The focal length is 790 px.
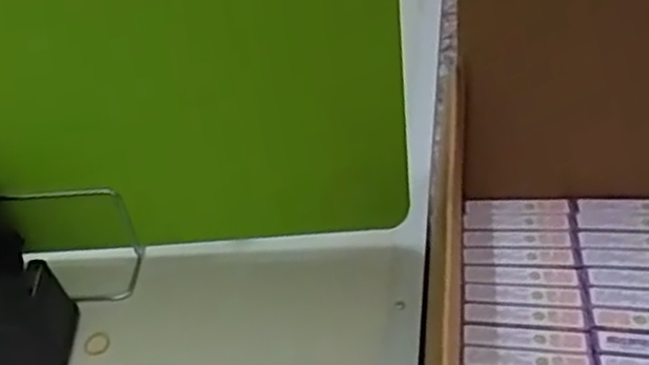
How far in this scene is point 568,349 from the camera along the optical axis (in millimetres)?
582

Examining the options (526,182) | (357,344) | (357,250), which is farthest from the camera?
(526,182)

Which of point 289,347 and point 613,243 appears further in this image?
point 613,243

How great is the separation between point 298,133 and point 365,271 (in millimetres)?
120

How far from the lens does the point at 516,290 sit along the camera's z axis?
24.75 inches

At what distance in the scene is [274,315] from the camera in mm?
589

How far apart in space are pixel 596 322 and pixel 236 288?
0.27 m

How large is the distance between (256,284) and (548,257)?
0.24 m

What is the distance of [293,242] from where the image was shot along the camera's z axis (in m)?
0.64

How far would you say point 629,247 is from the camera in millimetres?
659

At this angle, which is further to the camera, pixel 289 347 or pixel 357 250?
pixel 357 250

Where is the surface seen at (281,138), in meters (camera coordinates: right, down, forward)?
(-0.032, -0.032, 0.579)

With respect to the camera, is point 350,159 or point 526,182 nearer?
point 350,159

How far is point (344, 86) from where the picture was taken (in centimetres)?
54.8

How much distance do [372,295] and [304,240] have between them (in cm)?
8.1

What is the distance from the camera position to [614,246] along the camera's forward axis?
660 millimetres

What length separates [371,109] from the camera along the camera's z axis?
547 millimetres

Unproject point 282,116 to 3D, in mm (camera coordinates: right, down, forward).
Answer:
(-31, -48, 573)

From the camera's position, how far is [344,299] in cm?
58.9

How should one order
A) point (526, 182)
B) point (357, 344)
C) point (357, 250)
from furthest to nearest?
point (526, 182)
point (357, 250)
point (357, 344)

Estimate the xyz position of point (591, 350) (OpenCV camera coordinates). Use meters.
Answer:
(0.190, 0.121, 0.580)

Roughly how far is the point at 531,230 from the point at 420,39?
28.5cm

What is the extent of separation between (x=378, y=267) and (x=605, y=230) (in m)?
0.20
